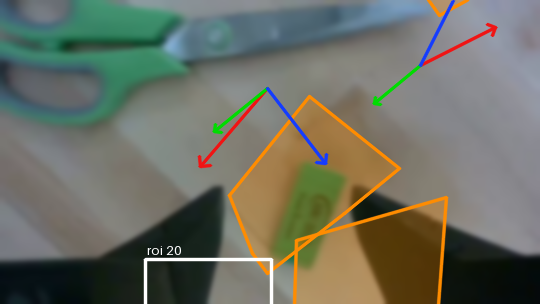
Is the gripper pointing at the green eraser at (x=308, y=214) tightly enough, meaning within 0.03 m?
Yes.

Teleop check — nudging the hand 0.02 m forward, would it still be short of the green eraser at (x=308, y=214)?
No.

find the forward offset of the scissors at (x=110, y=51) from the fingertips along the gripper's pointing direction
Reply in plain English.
0.037 m from the fingertips.

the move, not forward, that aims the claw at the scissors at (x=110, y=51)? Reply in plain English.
0.084 m to the left and 0.055 m up, then it's aligned.

